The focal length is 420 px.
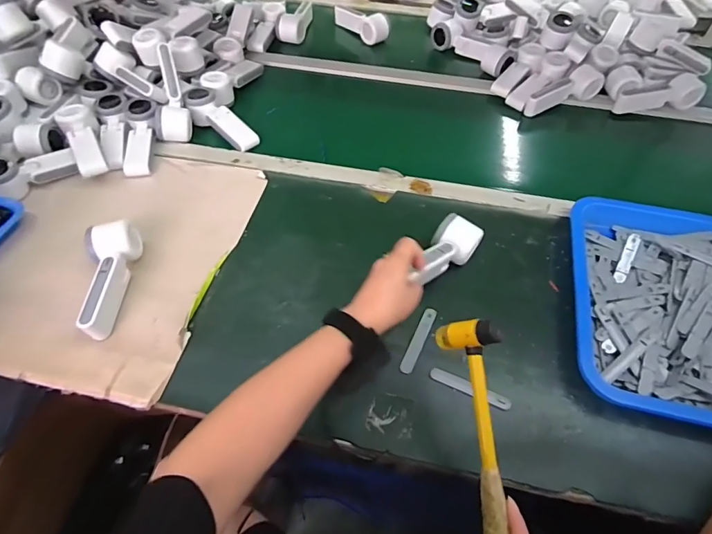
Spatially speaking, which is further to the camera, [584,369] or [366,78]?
[366,78]

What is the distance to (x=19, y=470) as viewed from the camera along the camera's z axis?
2.580 ft

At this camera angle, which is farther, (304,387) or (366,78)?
(366,78)

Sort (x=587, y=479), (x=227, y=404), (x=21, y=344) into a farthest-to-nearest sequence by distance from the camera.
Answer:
1. (x=21, y=344)
2. (x=587, y=479)
3. (x=227, y=404)

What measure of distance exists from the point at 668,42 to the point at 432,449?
97.3cm

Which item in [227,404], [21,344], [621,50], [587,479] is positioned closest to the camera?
[227,404]

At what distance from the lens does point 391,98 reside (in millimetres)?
927

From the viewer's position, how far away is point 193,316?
21.95 inches

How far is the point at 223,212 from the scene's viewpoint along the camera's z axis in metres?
0.661

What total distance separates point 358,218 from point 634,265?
39.6 cm

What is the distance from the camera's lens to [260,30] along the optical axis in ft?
3.239

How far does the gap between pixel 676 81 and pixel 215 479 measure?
3.459ft

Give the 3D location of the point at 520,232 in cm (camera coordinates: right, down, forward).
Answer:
(25.4, -5.3, 65.4)

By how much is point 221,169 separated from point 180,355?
0.341 m

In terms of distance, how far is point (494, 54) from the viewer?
36.04 inches

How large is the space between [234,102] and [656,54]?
2.952 feet

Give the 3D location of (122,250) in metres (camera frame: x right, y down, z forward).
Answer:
(-0.313, -0.022, 0.572)

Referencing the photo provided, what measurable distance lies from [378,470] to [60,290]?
2.450 feet

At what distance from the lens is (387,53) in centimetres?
104.1

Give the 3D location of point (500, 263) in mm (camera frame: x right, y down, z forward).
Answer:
(210, -5, 617)

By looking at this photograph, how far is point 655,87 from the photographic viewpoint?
83.1cm

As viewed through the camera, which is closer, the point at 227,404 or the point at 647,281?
the point at 227,404

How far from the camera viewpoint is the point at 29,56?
0.770 meters
